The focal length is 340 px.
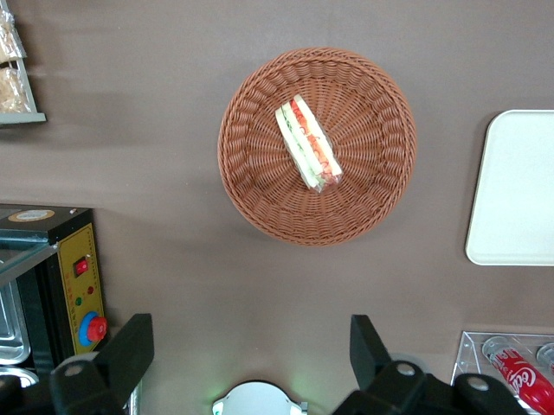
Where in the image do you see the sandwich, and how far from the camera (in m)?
(308, 144), 0.453 m

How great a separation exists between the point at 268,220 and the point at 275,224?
13 mm

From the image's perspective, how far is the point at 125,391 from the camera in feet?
0.396

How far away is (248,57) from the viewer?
0.509 metres

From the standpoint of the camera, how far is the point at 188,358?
26.82 inches

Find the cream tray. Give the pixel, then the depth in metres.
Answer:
(519, 190), 0.559 metres

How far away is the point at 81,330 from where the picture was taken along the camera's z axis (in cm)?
55.9

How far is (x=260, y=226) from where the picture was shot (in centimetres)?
53.6

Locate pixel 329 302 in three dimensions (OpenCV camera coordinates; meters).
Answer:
(0.094, 0.170, 0.634)

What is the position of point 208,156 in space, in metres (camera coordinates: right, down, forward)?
(-0.118, -0.092, 0.557)

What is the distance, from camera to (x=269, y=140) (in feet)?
1.752

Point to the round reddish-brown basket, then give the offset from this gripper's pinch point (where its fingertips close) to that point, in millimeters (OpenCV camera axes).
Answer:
[260,199], offset (-20, -74, 392)

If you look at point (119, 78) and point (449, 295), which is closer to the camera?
point (119, 78)

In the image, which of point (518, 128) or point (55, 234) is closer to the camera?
point (55, 234)

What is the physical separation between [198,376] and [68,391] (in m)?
0.676

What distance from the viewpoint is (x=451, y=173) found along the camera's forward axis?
55.5cm

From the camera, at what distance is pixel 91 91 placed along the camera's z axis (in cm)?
53.0

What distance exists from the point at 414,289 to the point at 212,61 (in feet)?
1.723

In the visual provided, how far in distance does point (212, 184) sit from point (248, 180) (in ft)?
0.221
